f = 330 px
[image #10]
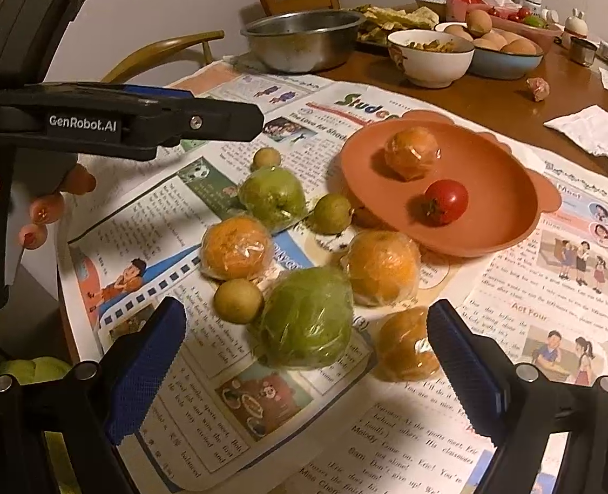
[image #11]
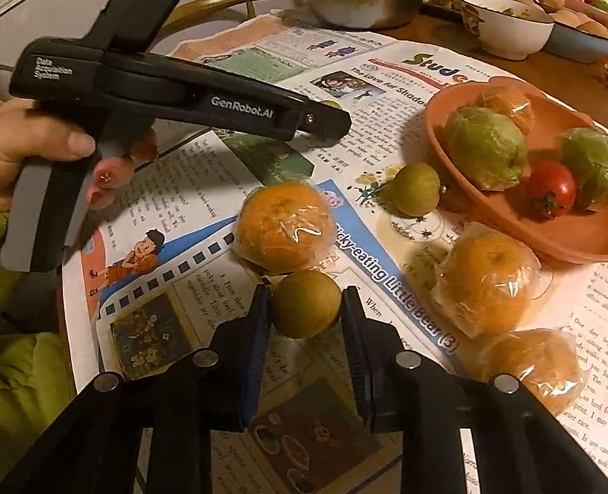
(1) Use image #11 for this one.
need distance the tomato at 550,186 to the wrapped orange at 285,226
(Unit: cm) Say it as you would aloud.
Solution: thirteen centimetres
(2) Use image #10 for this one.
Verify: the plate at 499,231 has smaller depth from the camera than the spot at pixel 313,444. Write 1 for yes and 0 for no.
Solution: 0
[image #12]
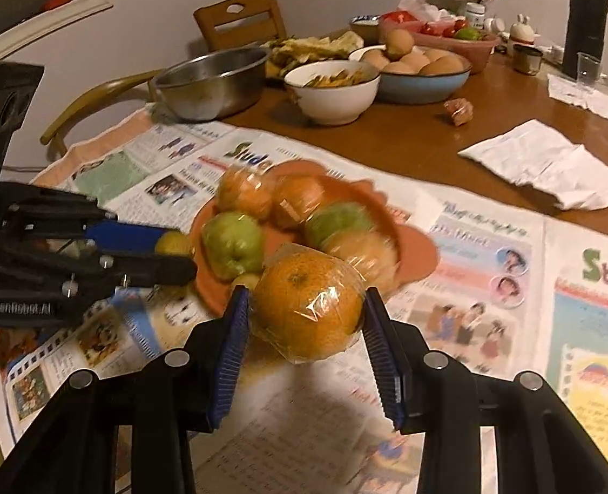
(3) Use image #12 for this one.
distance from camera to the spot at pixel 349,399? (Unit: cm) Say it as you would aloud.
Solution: sixteen centimetres
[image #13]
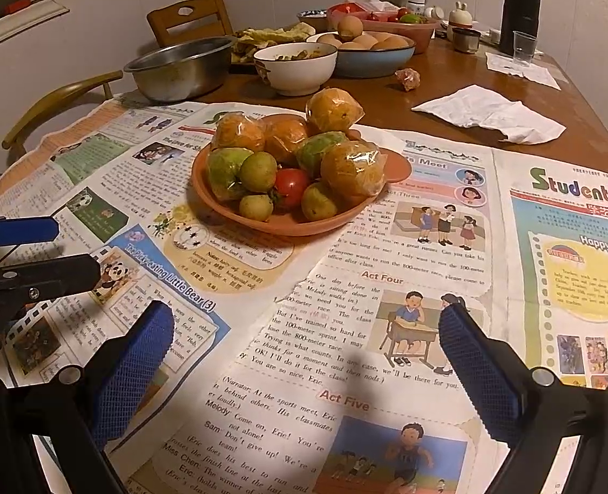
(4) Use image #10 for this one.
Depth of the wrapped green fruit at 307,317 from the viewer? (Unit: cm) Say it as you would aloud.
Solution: fourteen centimetres
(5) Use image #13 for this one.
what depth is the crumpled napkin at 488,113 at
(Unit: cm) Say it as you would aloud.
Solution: thirty-five centimetres
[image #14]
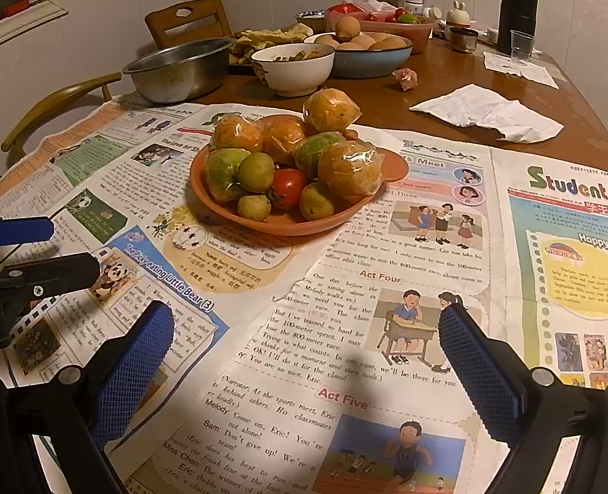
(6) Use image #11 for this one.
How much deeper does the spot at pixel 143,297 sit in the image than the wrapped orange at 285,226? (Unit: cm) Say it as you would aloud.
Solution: two centimetres
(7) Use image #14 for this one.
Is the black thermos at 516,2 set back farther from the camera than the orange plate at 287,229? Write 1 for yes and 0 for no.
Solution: 1
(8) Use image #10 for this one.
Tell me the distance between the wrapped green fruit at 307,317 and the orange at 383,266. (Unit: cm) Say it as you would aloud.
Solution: five centimetres
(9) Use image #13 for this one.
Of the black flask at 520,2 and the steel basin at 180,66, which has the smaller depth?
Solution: the steel basin
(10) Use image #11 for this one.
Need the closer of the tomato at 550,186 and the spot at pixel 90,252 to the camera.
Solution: the tomato at 550,186
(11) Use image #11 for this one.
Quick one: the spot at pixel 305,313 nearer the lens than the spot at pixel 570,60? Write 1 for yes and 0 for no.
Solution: 1
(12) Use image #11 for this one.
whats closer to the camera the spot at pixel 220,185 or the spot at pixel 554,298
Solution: the spot at pixel 554,298
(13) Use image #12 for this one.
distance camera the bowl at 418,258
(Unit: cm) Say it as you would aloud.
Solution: nineteen centimetres
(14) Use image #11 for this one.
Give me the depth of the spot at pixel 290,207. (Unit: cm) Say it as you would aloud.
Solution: thirteen centimetres
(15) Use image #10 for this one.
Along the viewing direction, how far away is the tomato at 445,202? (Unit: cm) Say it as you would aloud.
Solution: twenty centimetres
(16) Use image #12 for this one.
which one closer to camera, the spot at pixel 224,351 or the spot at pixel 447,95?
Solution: the spot at pixel 224,351
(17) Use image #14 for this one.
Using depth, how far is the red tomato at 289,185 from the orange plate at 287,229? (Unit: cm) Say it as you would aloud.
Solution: four centimetres
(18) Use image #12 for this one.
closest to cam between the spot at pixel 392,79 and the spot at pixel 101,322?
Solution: the spot at pixel 101,322
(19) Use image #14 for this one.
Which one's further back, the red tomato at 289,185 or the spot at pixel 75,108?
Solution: the spot at pixel 75,108
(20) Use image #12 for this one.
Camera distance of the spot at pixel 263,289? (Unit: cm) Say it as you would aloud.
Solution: eleven centimetres
